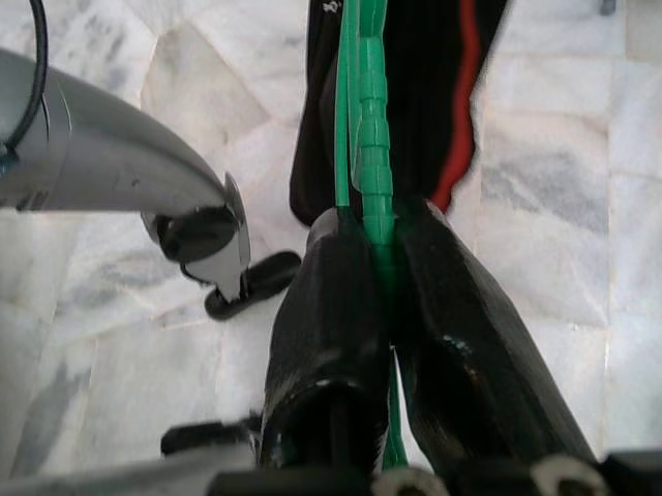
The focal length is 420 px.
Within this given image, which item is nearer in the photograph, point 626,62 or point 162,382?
point 162,382

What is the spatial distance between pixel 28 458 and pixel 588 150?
3.819 ft

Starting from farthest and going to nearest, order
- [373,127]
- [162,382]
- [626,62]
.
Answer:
[626,62], [162,382], [373,127]

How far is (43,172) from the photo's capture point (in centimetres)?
24.8

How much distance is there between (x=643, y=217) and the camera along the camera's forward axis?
0.779 metres

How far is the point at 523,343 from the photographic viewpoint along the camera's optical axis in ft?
0.215

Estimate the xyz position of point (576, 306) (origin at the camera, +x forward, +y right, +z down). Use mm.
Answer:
(736, 431, 110)

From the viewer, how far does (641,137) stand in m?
0.828

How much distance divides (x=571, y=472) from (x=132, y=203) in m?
0.325

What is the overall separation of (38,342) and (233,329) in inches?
14.84

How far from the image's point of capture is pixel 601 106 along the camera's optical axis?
2.795ft

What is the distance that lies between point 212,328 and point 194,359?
6.0 cm

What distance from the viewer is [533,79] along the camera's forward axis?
87.6 centimetres

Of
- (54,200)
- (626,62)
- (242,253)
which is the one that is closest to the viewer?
(54,200)

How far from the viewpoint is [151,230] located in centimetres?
39.2

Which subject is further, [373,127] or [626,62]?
[626,62]

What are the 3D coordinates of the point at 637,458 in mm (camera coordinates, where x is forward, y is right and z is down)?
(62, 45, 32)

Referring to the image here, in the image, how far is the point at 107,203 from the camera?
11.85 inches

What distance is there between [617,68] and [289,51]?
69.7 centimetres

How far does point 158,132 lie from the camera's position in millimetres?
319

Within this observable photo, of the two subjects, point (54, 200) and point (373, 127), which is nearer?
point (373, 127)

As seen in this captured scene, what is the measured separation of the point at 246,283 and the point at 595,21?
92.6cm

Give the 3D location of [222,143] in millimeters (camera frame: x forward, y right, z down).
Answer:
(873, -227, -210)
